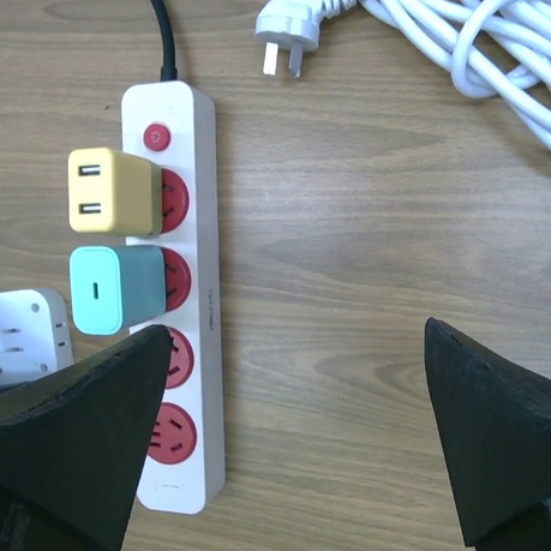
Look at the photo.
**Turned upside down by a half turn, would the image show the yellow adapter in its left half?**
no

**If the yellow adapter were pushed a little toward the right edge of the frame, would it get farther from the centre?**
no

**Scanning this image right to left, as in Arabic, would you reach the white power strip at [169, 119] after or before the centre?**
after

